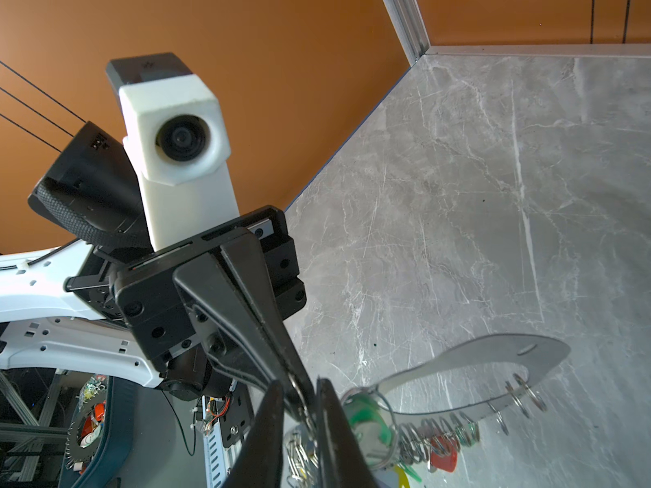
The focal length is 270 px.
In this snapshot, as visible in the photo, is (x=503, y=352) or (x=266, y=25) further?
(x=266, y=25)

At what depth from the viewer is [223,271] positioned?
12.7cm

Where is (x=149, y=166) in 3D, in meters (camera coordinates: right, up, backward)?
(-0.066, 0.027, -0.095)

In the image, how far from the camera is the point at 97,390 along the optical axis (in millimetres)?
657

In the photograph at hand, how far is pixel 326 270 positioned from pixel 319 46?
45.3cm

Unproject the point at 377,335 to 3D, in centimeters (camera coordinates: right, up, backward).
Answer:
(7.1, -12.1, -39.9)

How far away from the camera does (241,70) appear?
53.7 centimetres

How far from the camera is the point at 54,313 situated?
0.23 meters

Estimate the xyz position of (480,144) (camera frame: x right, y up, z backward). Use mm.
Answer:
(238, 146, -450)

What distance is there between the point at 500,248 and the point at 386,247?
15.1 cm

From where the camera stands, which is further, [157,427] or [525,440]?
[157,427]

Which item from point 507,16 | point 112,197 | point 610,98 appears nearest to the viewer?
point 112,197

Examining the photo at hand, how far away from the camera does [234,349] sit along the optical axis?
0.469 feet

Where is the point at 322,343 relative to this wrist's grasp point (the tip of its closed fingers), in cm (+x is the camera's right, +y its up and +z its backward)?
(0.2, -10.1, -34.9)

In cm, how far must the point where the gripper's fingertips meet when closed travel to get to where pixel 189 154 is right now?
9.4

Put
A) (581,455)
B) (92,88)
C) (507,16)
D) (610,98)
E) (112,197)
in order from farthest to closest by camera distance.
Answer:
(507,16) > (92,88) > (610,98) > (581,455) > (112,197)

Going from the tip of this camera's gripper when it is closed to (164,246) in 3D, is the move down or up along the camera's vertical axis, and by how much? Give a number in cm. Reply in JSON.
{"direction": "up", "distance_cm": 4.7}

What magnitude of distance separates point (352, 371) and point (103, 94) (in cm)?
61.4

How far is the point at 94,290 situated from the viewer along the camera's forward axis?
0.22m

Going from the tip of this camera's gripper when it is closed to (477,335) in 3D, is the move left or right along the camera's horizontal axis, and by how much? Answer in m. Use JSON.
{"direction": "right", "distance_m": 0.182}

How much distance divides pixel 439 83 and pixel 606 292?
17.40 inches

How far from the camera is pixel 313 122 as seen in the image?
2.158 feet

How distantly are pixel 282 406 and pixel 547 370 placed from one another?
1.008ft

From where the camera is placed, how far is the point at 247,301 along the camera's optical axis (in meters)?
0.12

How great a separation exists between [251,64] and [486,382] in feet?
2.05

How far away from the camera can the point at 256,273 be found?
0.13 meters

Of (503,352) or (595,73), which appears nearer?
(503,352)
